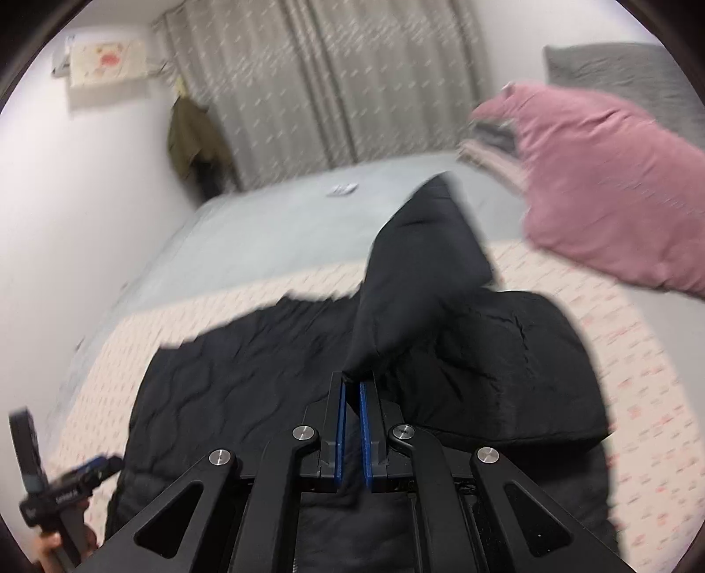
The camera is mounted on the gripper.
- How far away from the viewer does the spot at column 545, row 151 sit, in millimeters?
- 324 millimeters.
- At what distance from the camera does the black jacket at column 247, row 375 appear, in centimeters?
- 32.0 centimeters.
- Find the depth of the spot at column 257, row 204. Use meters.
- 1.017 meters.
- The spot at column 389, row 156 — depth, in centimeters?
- 192.9 centimeters.
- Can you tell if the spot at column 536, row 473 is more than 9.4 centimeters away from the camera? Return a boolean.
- True
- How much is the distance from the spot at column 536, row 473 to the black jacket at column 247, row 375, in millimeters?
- 334 millimeters.
